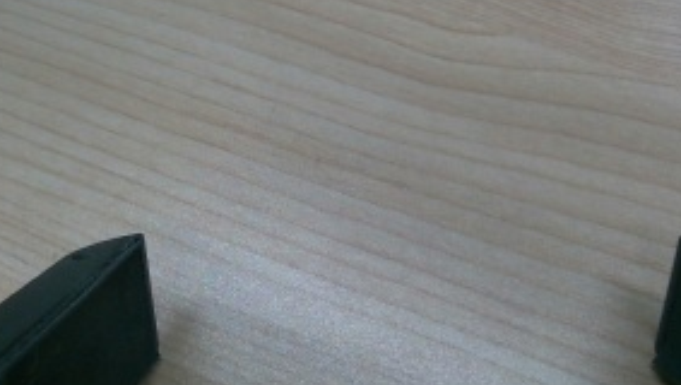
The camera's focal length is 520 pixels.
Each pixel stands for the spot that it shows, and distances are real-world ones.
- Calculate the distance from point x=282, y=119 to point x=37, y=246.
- 6.1 centimeters
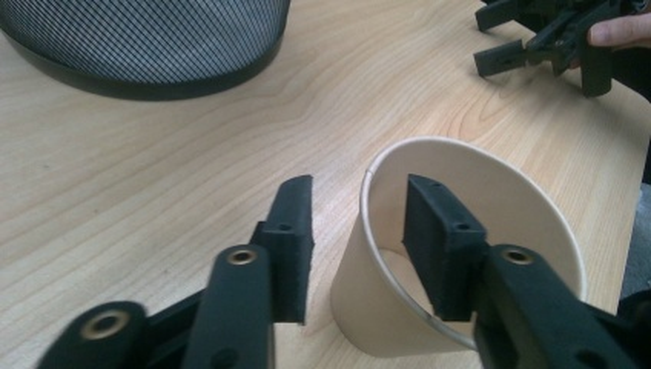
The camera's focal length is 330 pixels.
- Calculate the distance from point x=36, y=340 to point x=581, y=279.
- 19.0 centimeters
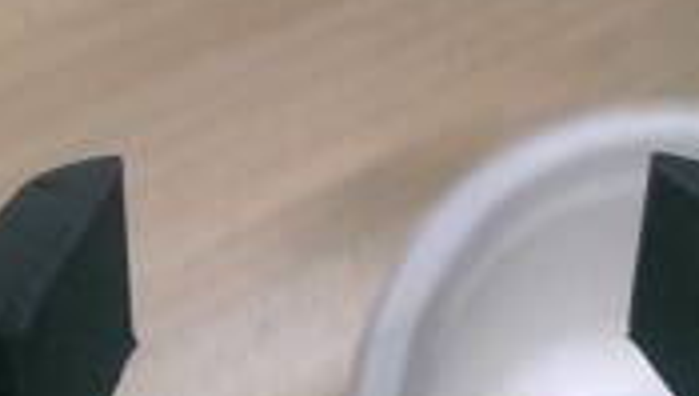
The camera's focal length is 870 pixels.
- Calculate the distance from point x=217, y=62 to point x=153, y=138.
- 2.7 centimeters
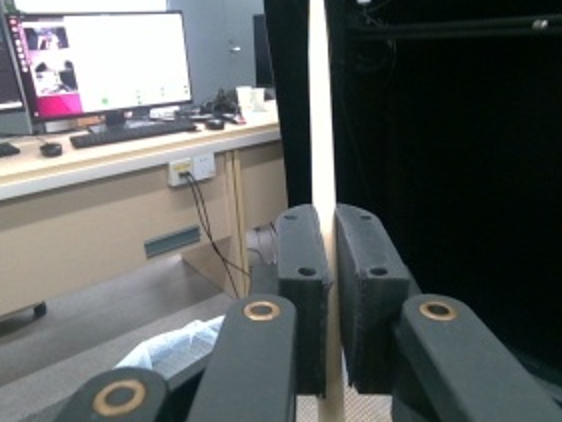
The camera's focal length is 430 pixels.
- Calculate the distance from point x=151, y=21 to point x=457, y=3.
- 108.3 centimeters
